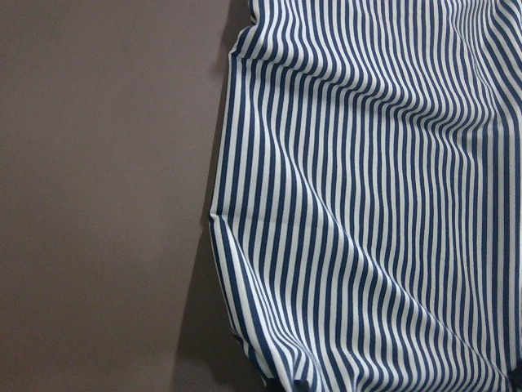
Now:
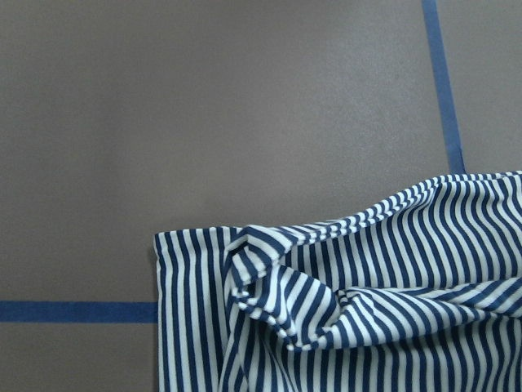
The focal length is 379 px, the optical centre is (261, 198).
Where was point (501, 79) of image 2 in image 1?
out of view
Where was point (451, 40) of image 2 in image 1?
out of view
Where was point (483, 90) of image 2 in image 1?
out of view
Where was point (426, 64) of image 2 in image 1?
out of view
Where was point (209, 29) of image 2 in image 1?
out of view
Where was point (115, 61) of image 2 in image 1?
out of view
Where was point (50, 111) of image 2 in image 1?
out of view
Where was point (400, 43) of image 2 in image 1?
out of view
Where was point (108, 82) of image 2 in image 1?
out of view
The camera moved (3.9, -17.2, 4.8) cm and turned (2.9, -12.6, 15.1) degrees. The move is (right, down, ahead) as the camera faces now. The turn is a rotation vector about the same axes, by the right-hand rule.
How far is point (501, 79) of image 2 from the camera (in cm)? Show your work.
Match in image 1: out of view, so can't triangulate
Estimated depth ≈ 24.2 cm
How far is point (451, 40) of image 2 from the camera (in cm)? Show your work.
Match in image 1: out of view, so can't triangulate
Estimated depth ≈ 24.8 cm
